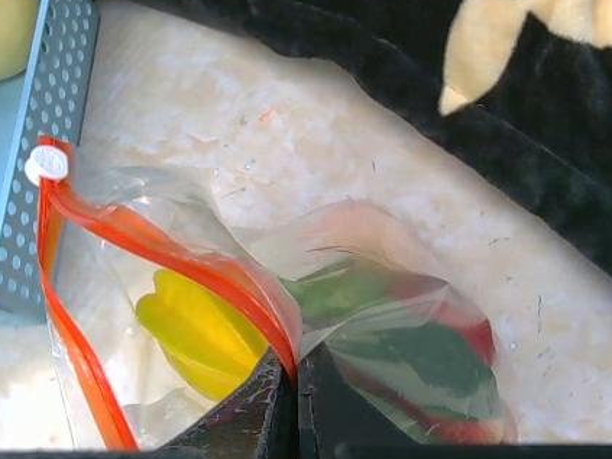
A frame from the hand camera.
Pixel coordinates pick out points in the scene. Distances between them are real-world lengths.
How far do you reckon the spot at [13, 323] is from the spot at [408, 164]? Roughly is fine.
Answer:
Close to 29 cm.
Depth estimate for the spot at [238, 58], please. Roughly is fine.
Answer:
Roughly 46 cm.
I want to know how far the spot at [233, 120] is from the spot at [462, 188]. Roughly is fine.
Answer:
That's roughly 18 cm.
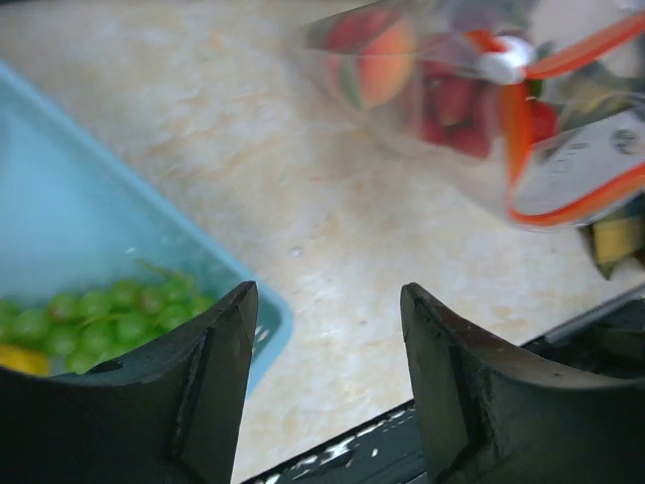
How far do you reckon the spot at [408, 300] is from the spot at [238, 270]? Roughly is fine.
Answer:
Close to 13 cm.
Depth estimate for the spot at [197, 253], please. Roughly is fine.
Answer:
Roughly 27 cm.
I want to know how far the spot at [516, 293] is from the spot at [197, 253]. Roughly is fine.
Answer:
That's roughly 34 cm.
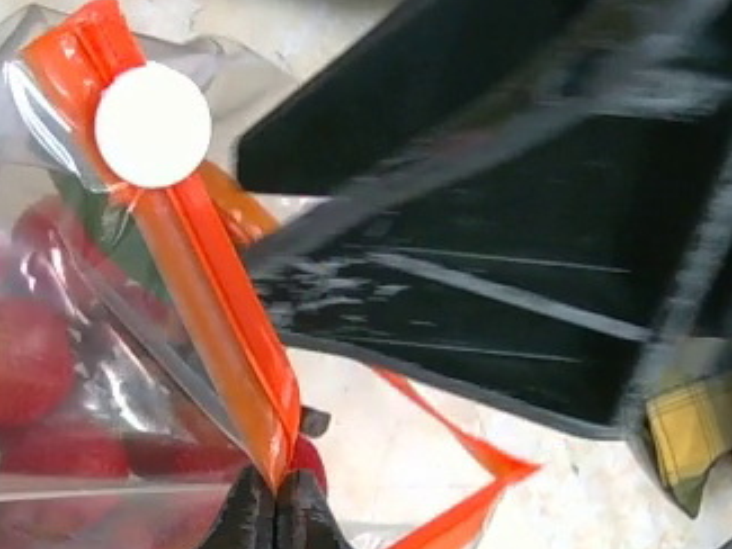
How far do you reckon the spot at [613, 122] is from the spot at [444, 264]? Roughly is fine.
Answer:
Close to 3 cm.
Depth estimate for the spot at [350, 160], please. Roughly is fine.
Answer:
Roughly 20 cm.
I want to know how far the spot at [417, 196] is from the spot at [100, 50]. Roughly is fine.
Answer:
That's roughly 5 cm.
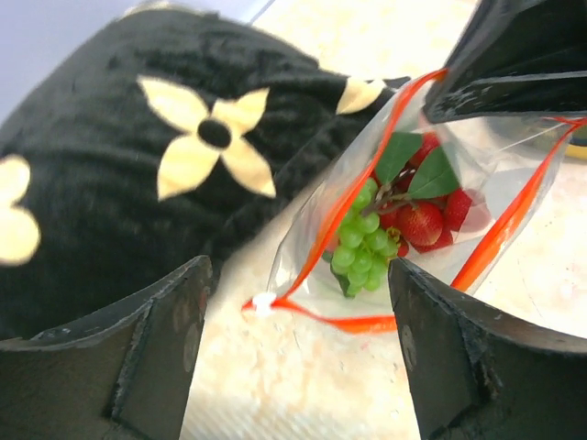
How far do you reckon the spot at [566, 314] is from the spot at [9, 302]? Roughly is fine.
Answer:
Close to 48 cm.
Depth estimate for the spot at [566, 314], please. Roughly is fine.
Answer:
Roughly 34 cm.
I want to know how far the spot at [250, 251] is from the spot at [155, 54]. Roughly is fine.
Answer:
That's roughly 24 cm.
